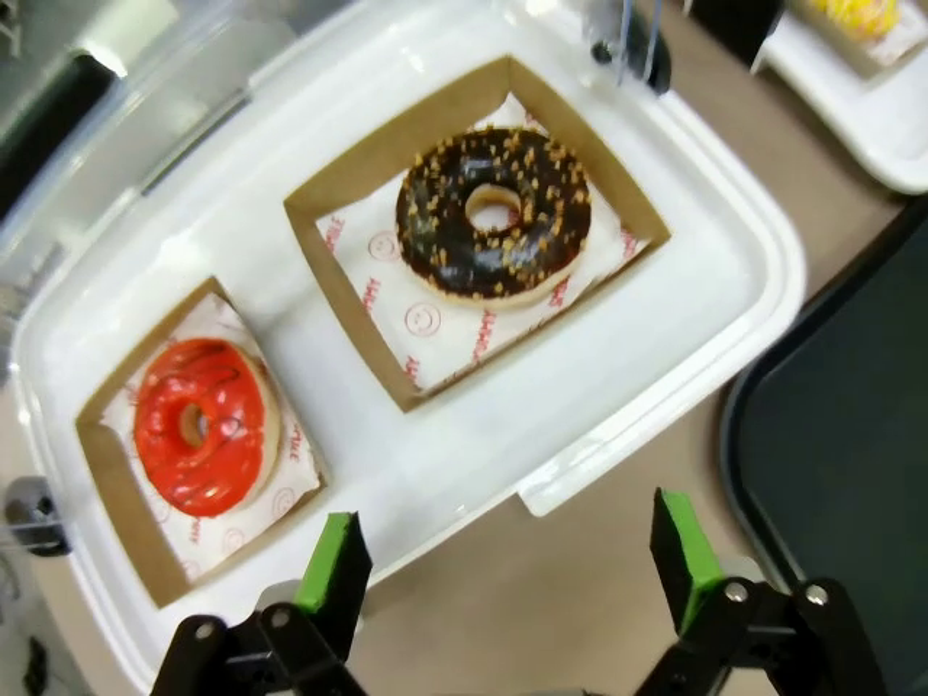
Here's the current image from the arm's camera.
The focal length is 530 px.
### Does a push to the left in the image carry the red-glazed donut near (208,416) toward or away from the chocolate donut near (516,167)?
away from

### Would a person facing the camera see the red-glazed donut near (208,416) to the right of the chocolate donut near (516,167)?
yes

